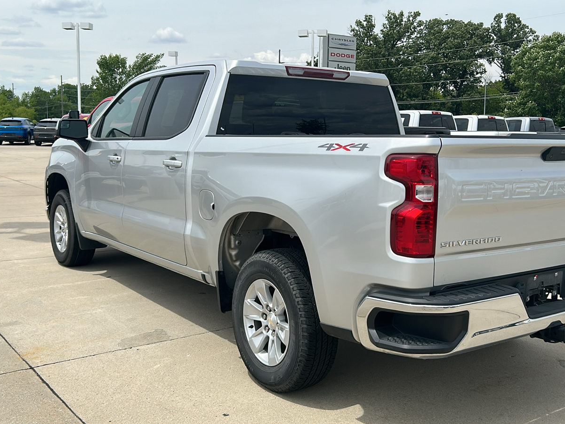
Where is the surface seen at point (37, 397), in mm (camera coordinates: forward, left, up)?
(3662, 1346, -1025)

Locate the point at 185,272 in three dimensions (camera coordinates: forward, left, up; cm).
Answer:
(463, 68, -42)

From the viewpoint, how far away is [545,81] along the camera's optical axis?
43.4 metres

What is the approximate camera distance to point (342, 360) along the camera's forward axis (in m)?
4.25

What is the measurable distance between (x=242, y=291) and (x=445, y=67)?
76.5m

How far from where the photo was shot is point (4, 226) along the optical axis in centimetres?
954

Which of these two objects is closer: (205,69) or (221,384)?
(221,384)

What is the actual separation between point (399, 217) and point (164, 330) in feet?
8.28

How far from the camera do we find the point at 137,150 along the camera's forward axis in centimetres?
507

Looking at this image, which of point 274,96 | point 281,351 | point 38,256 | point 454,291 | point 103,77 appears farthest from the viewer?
point 103,77

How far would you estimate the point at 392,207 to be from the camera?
2925 millimetres

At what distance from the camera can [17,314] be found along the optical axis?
5.17 metres

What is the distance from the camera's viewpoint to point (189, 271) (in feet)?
14.9

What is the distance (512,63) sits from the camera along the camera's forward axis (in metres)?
46.8

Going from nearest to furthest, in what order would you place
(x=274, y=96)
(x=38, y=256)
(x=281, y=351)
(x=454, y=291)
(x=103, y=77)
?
(x=454, y=291) < (x=281, y=351) < (x=274, y=96) < (x=38, y=256) < (x=103, y=77)

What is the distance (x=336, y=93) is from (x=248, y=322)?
198 cm

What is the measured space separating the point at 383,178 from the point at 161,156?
223cm

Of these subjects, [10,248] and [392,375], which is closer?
[392,375]

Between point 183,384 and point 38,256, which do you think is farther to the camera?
point 38,256

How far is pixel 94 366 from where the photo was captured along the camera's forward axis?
4117 millimetres

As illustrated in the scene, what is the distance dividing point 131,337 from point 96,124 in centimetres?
222

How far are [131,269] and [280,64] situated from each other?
3052 mm

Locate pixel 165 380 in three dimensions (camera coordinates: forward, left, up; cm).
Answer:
(390, 69, -100)
